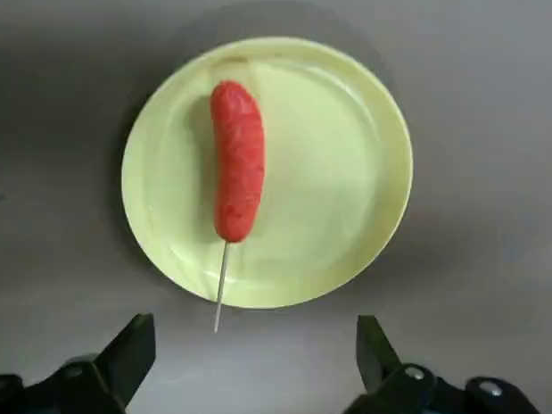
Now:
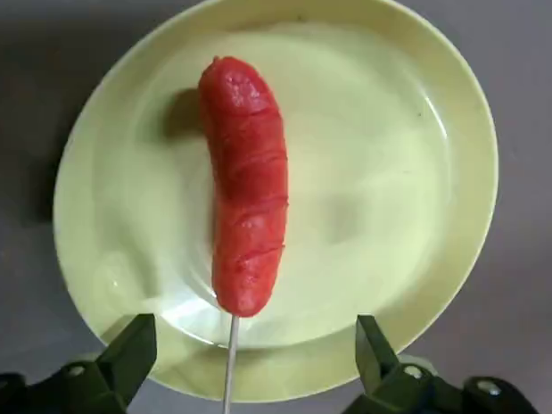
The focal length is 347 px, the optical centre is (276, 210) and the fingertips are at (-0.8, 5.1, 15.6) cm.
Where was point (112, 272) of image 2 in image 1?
[153, 209]
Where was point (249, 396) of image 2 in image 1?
[237, 302]
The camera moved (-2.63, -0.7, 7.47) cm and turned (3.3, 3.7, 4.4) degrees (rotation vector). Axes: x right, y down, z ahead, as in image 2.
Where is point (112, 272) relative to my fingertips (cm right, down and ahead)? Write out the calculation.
Match in image 1: (153, 209)
Lens distortion: small
With the camera's turn undone = (153, 209) rotated by (-3.3, -3.7, -4.4) degrees = (128, 240)
Parallax in y = 240 - 272 = -32 px
Pixels from centre = 240 - 210 = 30 px
Depth = (focal length · move down - pixels from centre · move ahead) / parallax = (347 · (-0.7) - 30 · 7.47) / (-32) = (-242.9 - 224.1) / (-32) = -467 / (-32) = 14.6 cm
Right of the camera = (x - centre x) · depth / focal length = (112 - 276) · 14.6 / 347 = -6.9 cm
Down from the camera = (y - centre y) · depth / focal length = (272 - 210) · 14.6 / 347 = 2.6 cm
From the fingertips = (right, down, depth) - fingertips = (-6.9, 2.6, 14.6) - (-0.8, 5.1, 15.6) = (-6.1, -2.5, -1.0) cm
Between the fingers? no
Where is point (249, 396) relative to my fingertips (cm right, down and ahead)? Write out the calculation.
Match in image 1: (237, 302)
Lens distortion: small
With the camera's turn undone = (237, 302) rotated by (-3.3, -3.7, -4.4) degrees = (221, 328)
Parallax in y = 328 - 396 = -68 px
Pixels from centre = 328 - 210 = 118 px
Depth = (focal length · move down - pixels from centre · move ahead) / parallax = (347 · (-0.7) - 118 · 7.47) / (-68) = (-242.9 - 881.46) / (-68) = -1124.36 / (-68) = 16.5 cm
Right of the camera = (x - centre x) · depth / focal length = (249 - 276) · 16.5 / 347 = -1.3 cm
Down from the camera = (y - centre y) · depth / focal length = (396 - 210) · 16.5 / 347 = 8.8 cm
From the fingertips = (right, down, depth) - fingertips = (-1.3, 8.8, 16.5) - (-0.8, 5.1, 15.6) = (-0.5, 3.7, 0.9) cm
Between the fingers? no
